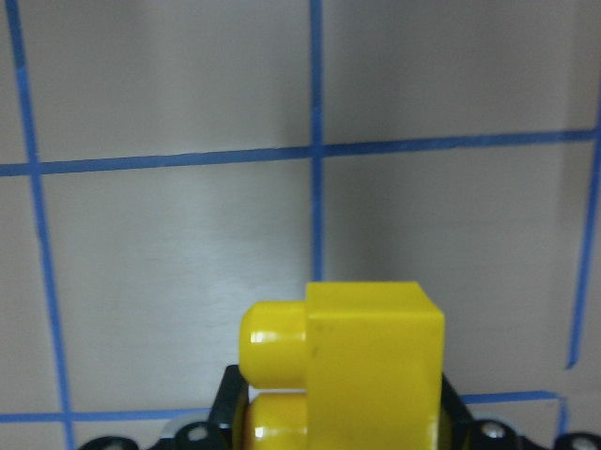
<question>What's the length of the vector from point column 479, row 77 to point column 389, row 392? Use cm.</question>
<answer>Best guess: 31.7 cm.</answer>
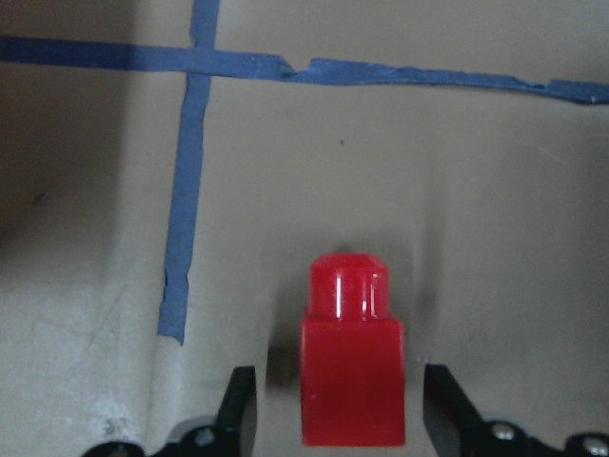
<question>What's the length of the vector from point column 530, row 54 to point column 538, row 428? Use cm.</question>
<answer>Best guess: 14.1 cm.</answer>
